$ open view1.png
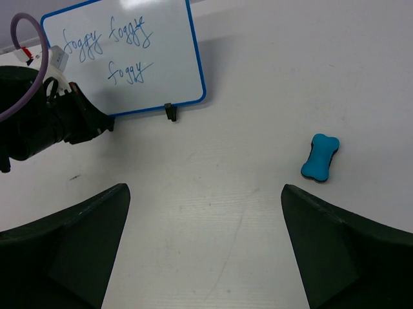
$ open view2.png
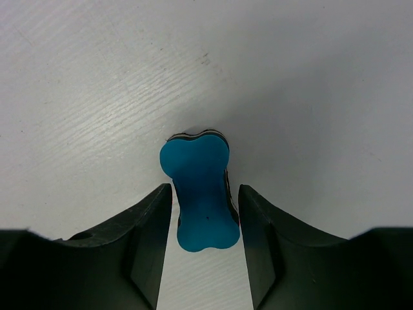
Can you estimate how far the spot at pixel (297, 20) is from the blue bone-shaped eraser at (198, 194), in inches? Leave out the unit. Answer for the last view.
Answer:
4.2
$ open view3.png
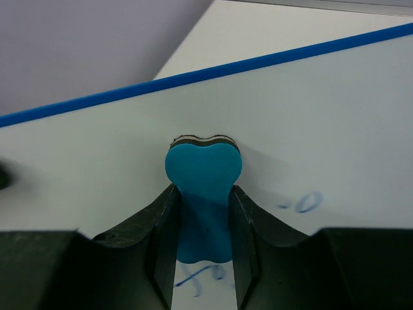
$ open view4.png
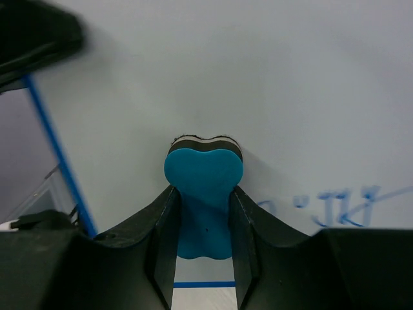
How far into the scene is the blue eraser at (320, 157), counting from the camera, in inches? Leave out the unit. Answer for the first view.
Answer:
14.7
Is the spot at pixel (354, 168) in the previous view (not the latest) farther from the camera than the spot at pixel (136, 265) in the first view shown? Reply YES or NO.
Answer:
NO
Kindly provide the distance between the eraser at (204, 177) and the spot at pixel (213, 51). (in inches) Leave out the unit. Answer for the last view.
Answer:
2.4
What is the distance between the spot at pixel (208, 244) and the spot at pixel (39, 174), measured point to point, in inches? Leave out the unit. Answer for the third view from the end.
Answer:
4.7
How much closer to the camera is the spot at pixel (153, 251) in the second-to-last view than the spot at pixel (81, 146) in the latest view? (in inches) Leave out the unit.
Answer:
2.8
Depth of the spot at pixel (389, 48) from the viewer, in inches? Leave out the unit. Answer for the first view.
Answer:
16.6
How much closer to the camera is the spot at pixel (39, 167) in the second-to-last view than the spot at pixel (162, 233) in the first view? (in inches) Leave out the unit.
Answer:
11.4
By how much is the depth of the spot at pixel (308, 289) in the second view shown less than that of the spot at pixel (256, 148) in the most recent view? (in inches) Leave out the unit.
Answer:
3.3
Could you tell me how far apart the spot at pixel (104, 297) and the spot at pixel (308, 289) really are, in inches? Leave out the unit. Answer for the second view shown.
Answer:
1.9
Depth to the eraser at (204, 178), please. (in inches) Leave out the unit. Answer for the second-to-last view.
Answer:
5.1
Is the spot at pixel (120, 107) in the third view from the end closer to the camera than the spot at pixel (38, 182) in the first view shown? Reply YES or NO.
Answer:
YES
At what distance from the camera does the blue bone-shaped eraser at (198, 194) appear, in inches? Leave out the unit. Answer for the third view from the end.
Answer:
5.3
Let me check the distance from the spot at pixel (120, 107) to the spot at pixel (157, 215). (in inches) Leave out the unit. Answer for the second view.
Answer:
3.0
